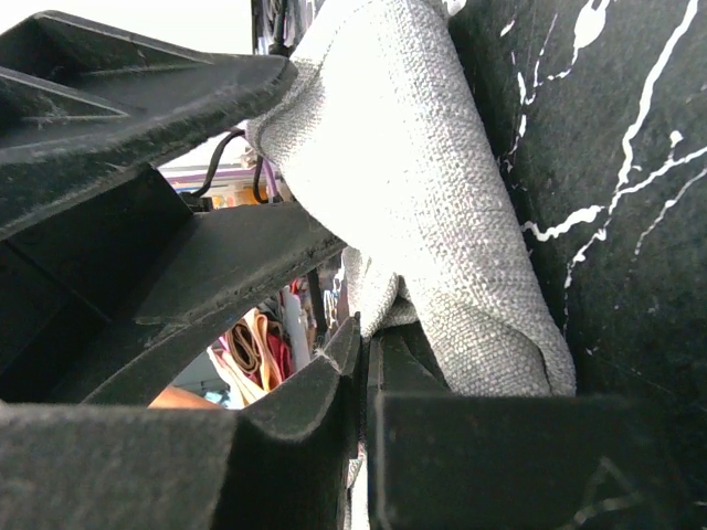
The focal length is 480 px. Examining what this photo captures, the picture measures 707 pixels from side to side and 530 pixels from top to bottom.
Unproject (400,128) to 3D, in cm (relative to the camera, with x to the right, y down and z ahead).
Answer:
(1.0, -2.8, 9.8)

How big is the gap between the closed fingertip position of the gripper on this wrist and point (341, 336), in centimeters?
2.8

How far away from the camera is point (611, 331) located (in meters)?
0.07

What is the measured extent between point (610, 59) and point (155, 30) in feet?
1.92

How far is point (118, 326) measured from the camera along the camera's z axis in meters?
0.16

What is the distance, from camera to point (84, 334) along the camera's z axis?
0.516 feet

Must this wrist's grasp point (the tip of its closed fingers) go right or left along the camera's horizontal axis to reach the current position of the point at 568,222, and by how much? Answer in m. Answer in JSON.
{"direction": "right", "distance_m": 0.033}

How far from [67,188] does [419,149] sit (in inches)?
3.01

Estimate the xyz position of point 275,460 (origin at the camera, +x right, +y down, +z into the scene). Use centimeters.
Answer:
(-0.7, 1.9, 4.7)

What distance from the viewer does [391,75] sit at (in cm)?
10.0

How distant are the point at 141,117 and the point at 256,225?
0.183 ft

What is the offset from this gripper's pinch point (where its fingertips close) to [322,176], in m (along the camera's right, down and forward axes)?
(-0.012, -0.040, -0.034)

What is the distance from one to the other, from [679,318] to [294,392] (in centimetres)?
6.2

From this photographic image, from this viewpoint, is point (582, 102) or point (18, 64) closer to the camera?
point (582, 102)

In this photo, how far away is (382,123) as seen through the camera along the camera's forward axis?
10.1 cm

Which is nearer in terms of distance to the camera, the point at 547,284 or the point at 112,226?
the point at 547,284

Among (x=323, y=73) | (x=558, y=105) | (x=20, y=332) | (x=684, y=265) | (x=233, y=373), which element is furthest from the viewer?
(x=233, y=373)

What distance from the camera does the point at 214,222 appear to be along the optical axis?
17.4 centimetres

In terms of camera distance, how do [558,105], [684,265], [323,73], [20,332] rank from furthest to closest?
[20,332] > [323,73] > [558,105] > [684,265]

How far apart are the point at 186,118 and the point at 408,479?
0.319ft

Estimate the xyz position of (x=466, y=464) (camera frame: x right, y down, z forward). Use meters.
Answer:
(0.007, 0.013, 0.030)

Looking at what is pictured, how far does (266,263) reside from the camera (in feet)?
0.47

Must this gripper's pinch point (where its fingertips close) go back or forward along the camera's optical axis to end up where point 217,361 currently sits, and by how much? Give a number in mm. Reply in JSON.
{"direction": "forward", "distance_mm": 678}

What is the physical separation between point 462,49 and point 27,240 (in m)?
0.13

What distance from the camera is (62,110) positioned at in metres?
0.12

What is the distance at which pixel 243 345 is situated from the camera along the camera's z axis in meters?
0.67

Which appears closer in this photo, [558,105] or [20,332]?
[558,105]
